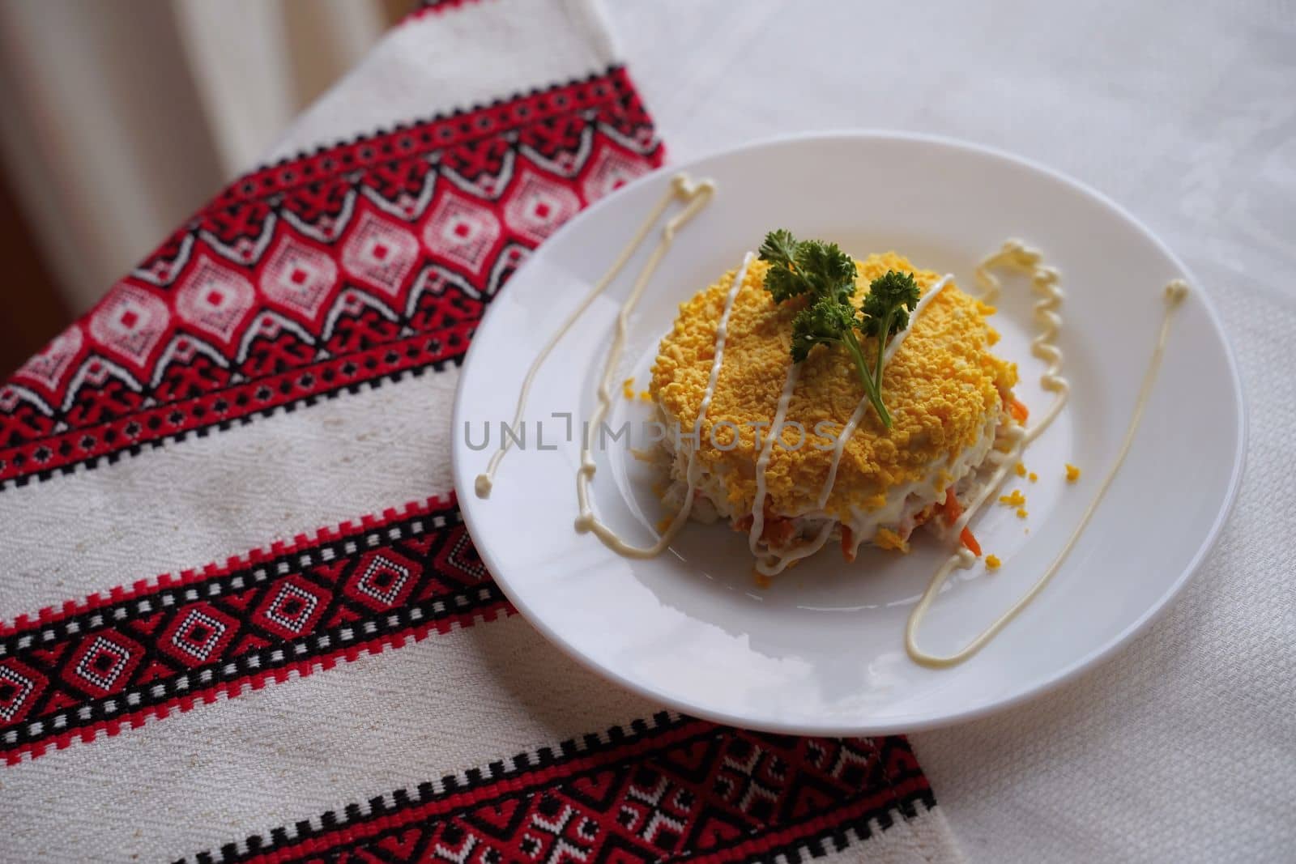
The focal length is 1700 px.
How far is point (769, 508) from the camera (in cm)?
48.6
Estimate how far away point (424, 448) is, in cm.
53.6
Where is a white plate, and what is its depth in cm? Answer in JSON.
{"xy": [868, 600], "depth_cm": 48.3}
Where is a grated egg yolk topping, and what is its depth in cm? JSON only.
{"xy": [829, 393], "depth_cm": 48.3}
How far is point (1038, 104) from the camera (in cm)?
60.4
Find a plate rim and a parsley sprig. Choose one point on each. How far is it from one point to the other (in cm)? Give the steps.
Plate rim: pixel (969, 712), depth ≈ 43.9 cm
Parsley sprig: pixel (837, 307), depth ≈ 47.9 cm
Offset across the image ≈ 11.1 cm
Depth offset = 47.9 − 43.9 = 4.0 cm
Straight-line distance = √(offset across the image² + depth offset²) = √(11.1² + 4.0²) = 11.8 cm
